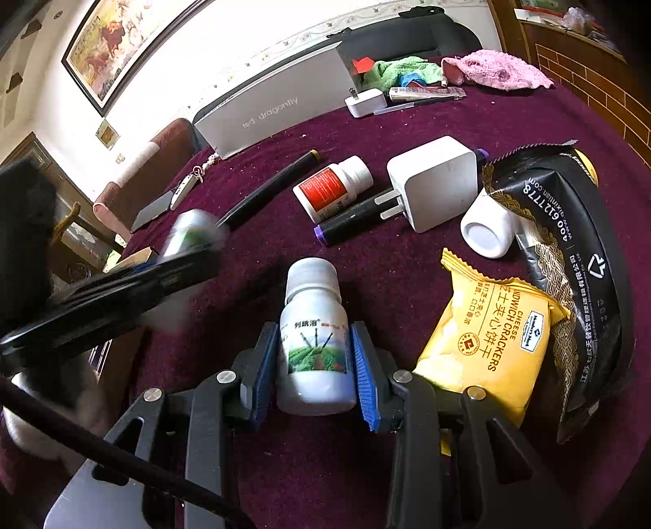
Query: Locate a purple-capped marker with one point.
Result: (x=350, y=221)
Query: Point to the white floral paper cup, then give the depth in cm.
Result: Not in this picture.
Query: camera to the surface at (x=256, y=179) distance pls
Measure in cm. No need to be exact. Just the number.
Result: 30
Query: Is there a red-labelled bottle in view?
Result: Yep.
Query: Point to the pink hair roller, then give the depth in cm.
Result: Not found.
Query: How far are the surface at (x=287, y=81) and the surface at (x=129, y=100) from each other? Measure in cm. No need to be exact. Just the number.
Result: 204
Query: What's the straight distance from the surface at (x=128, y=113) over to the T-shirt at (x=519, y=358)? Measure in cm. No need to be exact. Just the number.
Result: Not in the image.
